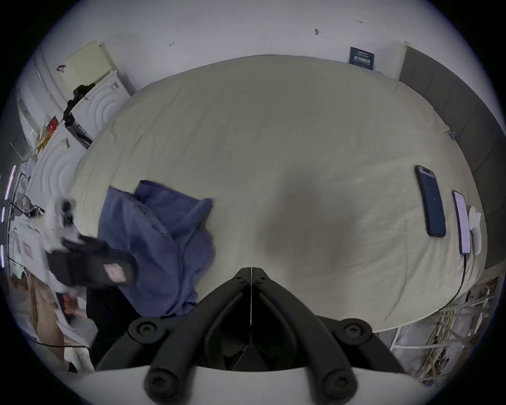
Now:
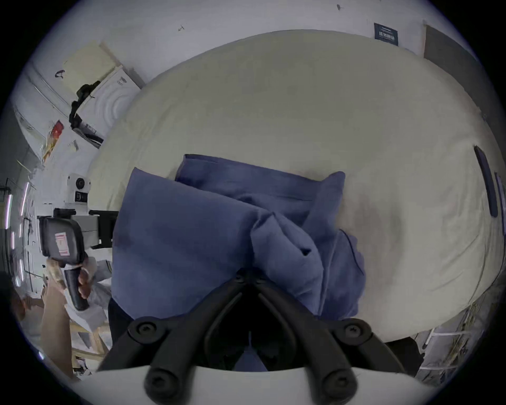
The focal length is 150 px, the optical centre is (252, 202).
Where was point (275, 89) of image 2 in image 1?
[207, 131]
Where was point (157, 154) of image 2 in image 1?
[130, 172]
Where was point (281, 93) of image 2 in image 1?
[209, 136]
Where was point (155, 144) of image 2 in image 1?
[131, 164]
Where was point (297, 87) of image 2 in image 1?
[221, 130]
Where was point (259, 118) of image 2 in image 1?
[189, 157]
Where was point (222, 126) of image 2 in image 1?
[168, 160]
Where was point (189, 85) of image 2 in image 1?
[161, 113]
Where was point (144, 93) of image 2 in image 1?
[132, 104]
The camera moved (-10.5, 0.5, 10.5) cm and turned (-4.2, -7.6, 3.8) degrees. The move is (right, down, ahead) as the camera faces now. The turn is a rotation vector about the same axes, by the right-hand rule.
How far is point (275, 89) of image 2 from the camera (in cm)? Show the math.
Same point in image 1: (207, 131)
Lens distortion: too large to triangulate
Estimated depth ≈ 18.6 cm
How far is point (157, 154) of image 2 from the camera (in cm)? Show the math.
Same point in image 1: (130, 172)
Lens distortion: too large to triangulate
Estimated depth ≈ 22.0 cm
